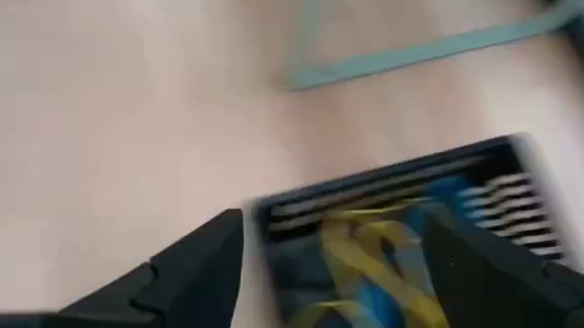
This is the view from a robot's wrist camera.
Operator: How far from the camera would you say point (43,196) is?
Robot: 222 millimetres.
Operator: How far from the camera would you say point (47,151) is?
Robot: 229 millimetres.
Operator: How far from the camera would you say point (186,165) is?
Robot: 241 millimetres.
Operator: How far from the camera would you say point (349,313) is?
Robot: 215 millimetres.
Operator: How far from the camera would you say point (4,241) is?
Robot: 212 millimetres.
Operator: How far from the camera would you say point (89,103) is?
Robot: 242 millimetres.
